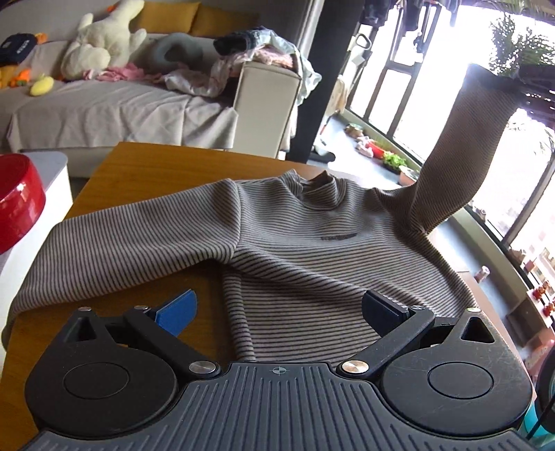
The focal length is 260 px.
camera depth of the spot at x=143, y=73 (m): 1.096
camera depth of the spot at x=145, y=233 (m): 0.225
camera depth of the spot at x=265, y=58 (m): 0.889
camera depth of the spot at x=400, y=158 (m): 2.541
camera depth of the spot at x=124, y=45 (m): 0.992
camera depth of the spot at x=475, y=256 (m): 1.584
camera-to-spot at x=316, y=426 distance (m): 0.042
the spot at x=145, y=233 → the spot at x=265, y=58 length (m): 0.966
